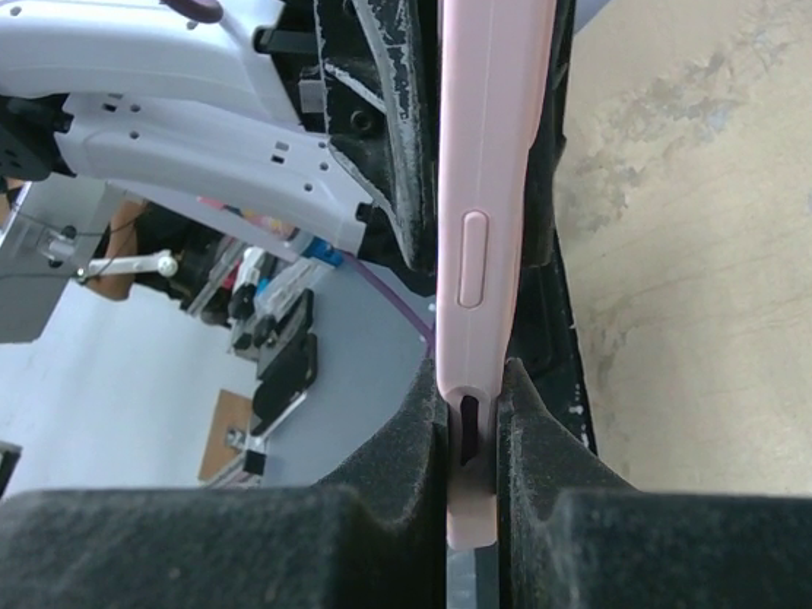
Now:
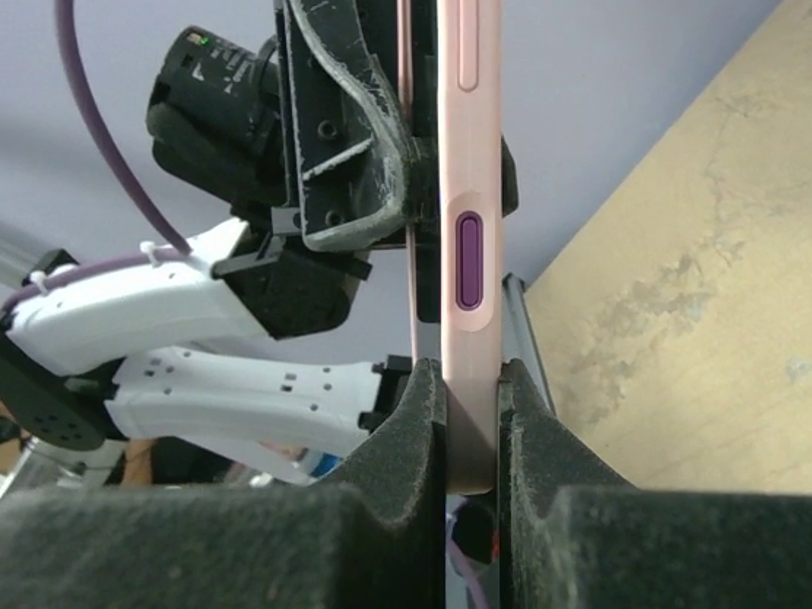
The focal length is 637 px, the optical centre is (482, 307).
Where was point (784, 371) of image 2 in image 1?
[805, 198]
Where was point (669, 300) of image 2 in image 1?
[691, 104]
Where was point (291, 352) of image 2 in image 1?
[278, 128]
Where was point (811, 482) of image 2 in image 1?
[809, 317]
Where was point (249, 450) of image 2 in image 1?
[234, 224]
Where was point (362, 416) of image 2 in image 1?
[361, 208]
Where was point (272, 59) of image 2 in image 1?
out of view
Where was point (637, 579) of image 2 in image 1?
on the gripper
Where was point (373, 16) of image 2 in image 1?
moved
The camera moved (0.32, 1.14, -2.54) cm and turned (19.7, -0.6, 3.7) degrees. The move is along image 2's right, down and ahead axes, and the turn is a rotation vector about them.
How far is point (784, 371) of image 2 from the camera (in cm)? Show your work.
Same point in image 1: (805, 198)
Lens distortion: small
Without the rotation = (805, 198) rotated by (-19.7, 0.6, -3.7) degrees = (811, 398)
Shift in x = 811 - 784 = 27 px
Pixels from centre = 811 - 482 = 329 px
Depth = (focal length × move right - pixels from centre × move ahead) / shift = (637 × 0.32 - 329 × (-2.54)) / 27 = (203.84 - (-835.66)) / 27 = 1039.5 / 27 = 38.5 cm
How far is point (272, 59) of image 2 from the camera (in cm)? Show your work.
Same point in image 1: out of view, so can't triangulate
Estimated depth ≈ 29.2 cm
